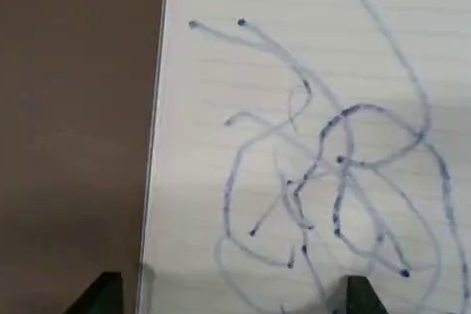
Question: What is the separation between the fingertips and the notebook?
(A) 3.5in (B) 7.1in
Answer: (A) 3.5in

